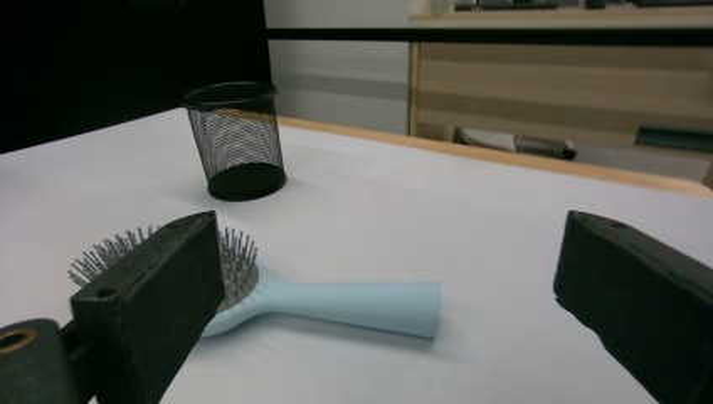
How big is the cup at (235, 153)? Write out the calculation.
True span ≈ 12.6 cm
Edge pixels: (228, 82), (240, 200)
Span in pixels = √((240 − 228)² + (200 − 82)²) = 119 px
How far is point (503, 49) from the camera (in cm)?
127.9
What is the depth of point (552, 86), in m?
1.257
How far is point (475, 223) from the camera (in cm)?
31.2
